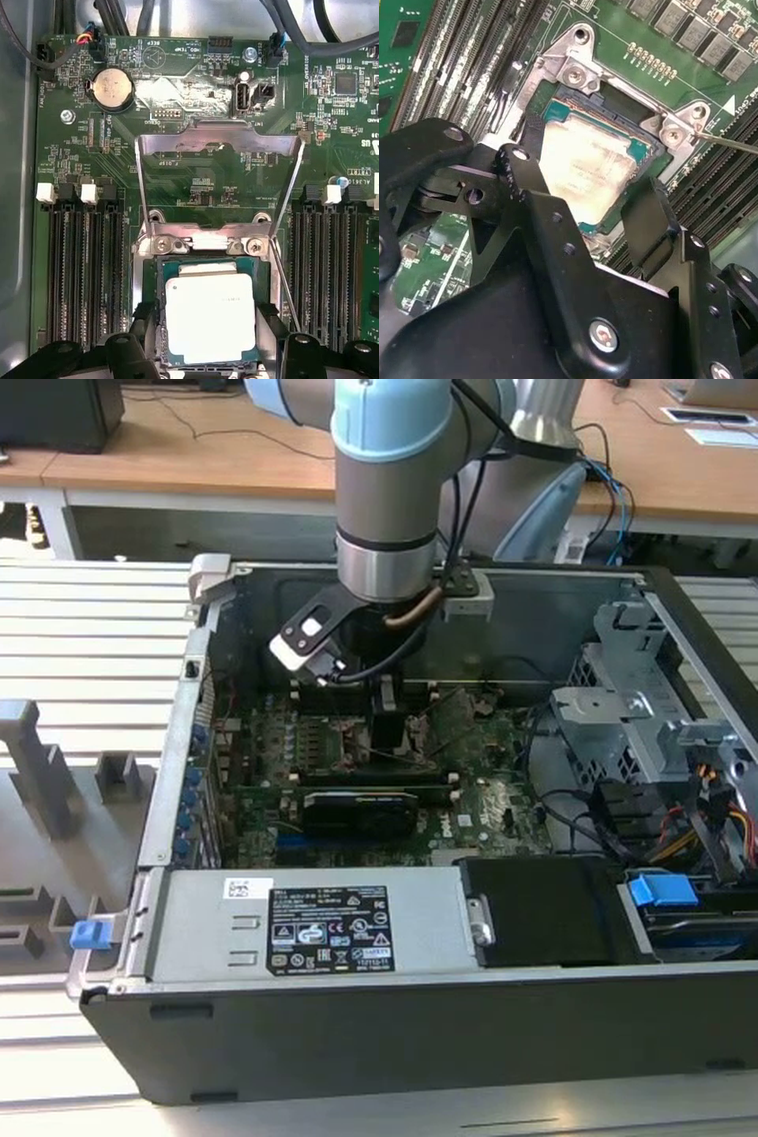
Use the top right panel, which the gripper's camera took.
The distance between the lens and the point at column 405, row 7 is 10.6 cm.
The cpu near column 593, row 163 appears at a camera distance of 14.6 cm.
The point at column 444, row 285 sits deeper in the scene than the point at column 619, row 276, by 11.3 cm.
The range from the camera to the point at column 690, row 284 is 9.1 cm.
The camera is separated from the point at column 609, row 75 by 13.3 cm.
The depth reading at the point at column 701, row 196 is 16.5 cm.
